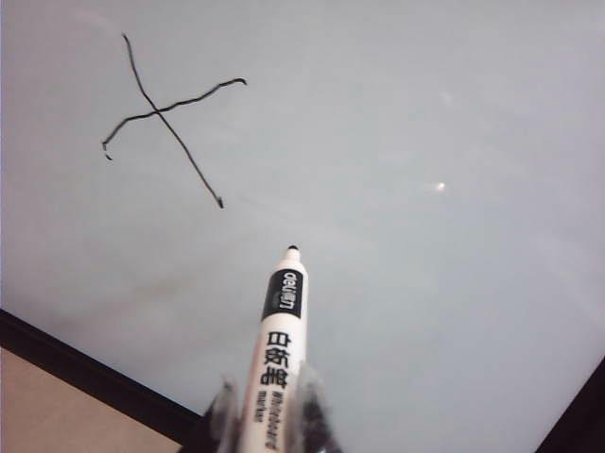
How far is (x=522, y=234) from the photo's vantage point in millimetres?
307

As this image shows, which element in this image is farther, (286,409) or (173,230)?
(173,230)

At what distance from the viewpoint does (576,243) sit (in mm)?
300

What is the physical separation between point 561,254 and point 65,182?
0.415m

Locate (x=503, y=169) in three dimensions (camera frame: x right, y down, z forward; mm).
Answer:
(136, -39, 299)

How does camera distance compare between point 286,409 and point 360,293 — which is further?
point 360,293

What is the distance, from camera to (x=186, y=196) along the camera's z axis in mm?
367

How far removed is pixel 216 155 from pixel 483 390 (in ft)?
0.938

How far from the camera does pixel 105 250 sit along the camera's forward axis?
402 mm

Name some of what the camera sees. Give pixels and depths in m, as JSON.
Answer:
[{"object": "pen", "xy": [276, 350], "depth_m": 0.100}, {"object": "cross", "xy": [159, 112], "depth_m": 0.354}, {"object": "board", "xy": [454, 284], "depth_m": 0.329}]

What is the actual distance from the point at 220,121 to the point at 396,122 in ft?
0.450

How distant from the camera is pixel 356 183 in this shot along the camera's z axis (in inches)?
12.86

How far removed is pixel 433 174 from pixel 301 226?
0.109m

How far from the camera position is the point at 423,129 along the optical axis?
0.305 metres

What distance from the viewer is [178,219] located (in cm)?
37.4

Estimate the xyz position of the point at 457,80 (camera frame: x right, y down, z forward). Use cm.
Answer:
(10.1, -9.8, 29.3)

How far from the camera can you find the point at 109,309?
1.374 ft
